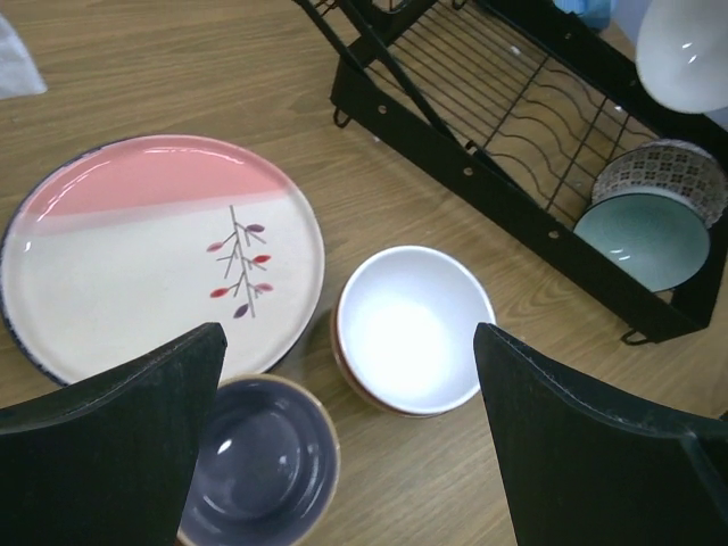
(1) If the image is split into two equal columns numbered 0 and 1 from the right, which holds the pink-and-cream plate @ (157, 236), column 1 or column 0? Answer in JSON.
Solution: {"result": "column 1"}
(2) Would the test x > width / 2 evaluate to true for the pink-and-cream plate @ (157, 236)? Answer in JSON.
Solution: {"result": "no"}
